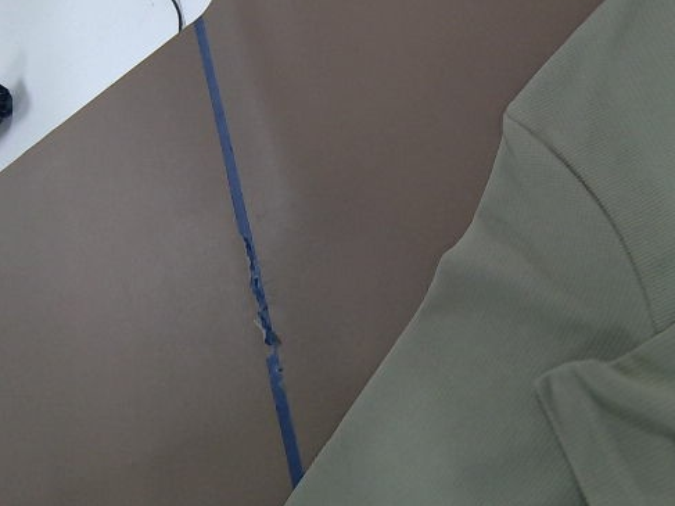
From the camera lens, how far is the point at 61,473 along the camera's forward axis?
1.741 feet

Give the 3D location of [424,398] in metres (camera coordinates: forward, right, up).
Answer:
(0.362, 0.050, -0.083)

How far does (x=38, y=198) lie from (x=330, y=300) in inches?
14.07

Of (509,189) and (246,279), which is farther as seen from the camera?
(246,279)

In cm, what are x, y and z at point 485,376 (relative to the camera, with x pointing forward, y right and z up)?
(34.5, 8.0, -6.7)

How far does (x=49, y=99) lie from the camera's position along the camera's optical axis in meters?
0.840

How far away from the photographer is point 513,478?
12.86 inches

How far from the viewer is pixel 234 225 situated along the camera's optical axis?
18.46 inches

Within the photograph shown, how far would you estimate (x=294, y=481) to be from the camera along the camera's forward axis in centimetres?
40.2

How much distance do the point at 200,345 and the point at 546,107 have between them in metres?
0.285

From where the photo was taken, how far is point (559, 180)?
340 mm

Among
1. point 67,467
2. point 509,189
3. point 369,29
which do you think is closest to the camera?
point 509,189

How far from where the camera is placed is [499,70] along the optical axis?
0.371 metres

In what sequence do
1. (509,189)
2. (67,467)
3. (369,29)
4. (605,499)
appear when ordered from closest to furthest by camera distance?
(605,499), (509,189), (369,29), (67,467)

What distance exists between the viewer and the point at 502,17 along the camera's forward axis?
0.376 m

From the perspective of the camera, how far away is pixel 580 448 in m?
0.311

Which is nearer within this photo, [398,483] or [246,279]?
[398,483]

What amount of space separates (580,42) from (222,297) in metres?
0.285

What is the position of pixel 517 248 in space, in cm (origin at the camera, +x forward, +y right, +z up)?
(34.7, 9.8, 0.2)

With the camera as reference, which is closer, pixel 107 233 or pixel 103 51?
pixel 107 233

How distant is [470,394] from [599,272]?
0.309 feet

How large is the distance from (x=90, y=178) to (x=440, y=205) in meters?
0.344

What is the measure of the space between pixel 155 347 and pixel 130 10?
0.467 m
